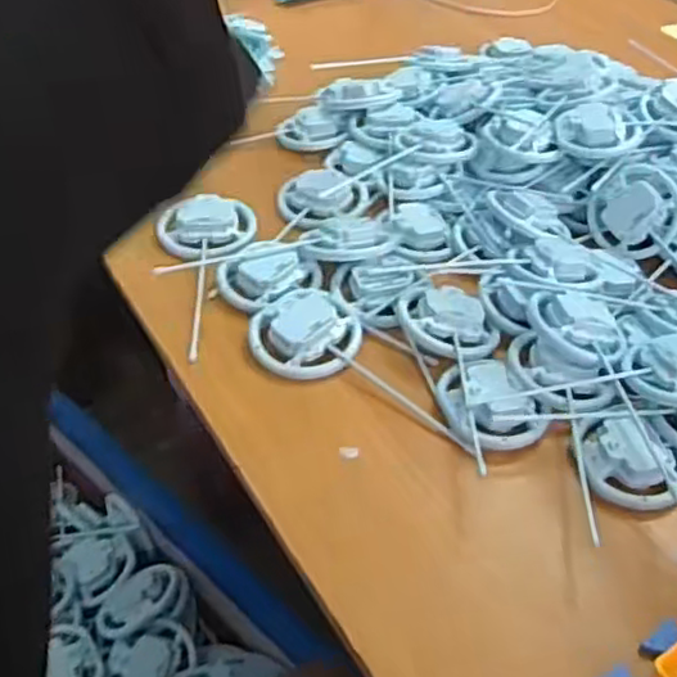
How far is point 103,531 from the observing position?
1.191 metres

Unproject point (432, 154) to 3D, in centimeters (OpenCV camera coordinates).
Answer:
(11.8, -22.9, 99.1)

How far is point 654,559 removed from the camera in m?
0.650

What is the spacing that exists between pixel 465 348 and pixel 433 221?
0.721ft

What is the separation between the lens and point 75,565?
3.775 feet

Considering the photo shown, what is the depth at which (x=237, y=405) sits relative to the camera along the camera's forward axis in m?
0.758

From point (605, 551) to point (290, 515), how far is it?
259 millimetres

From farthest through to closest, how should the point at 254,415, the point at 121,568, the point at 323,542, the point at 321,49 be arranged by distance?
1. the point at 321,49
2. the point at 121,568
3. the point at 254,415
4. the point at 323,542

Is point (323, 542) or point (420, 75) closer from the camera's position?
point (323, 542)

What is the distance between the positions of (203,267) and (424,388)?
10.90 inches

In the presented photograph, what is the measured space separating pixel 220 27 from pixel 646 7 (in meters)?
1.629

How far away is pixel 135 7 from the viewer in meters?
0.275

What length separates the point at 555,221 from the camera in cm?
91.7

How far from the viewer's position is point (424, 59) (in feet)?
3.947

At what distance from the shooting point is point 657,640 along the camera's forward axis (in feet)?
1.927

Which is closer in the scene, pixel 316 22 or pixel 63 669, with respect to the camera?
pixel 63 669

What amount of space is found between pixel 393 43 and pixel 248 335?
1021mm

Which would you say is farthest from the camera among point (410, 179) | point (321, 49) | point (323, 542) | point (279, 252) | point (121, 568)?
point (321, 49)

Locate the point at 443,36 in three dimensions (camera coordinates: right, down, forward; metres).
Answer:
(0.213, -0.611, 1.596)

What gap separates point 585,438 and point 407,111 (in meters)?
0.542

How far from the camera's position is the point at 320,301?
826 mm

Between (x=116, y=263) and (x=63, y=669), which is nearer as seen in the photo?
(x=116, y=263)

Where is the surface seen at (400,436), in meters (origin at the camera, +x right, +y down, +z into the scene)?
(0.057, 0.086, 0.735)
